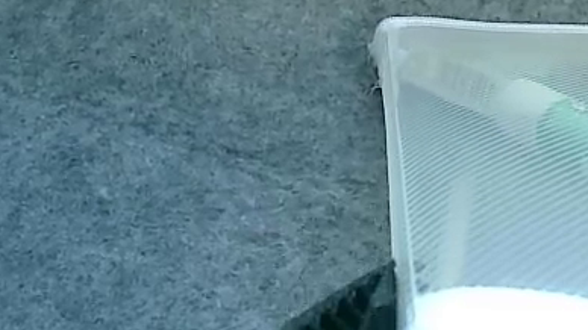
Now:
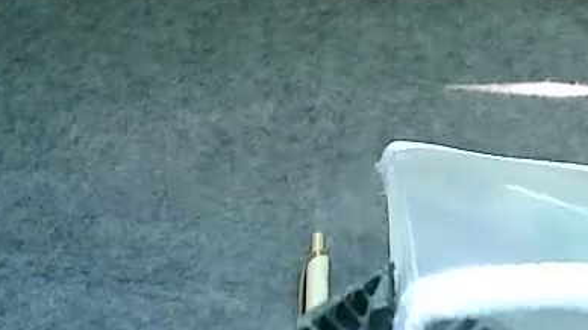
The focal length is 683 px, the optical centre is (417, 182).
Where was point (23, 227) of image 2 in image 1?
[130, 65]
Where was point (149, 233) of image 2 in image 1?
[269, 101]
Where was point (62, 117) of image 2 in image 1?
out of view
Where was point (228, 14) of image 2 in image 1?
out of view
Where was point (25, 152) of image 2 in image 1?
out of view
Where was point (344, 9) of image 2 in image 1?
out of view
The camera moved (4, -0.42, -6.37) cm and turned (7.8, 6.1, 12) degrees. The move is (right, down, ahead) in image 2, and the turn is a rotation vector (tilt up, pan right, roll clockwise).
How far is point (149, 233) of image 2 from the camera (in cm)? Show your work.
Same point in image 1: (269, 101)
Lens distortion: small
Corrected for the turn = (269, 101) rotated by (-7.8, -6.1, -12) degrees = (188, 234)
Parallax in x = 188 − 149 = 39 px
Pixels from centre = 188 − 417 = -229 px
Depth = (focal length × move right − pixels from centre × move ahead) / parallax = (683 × 4 − (-229) × (-6.37)) / 39 = (2732 − 1458.73) / 39 = 1273.27 / 39 = 32.6 cm
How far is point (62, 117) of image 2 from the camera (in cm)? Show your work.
Same point in image 1: out of view, so can't triangulate
Estimated depth ≈ 35.7 cm
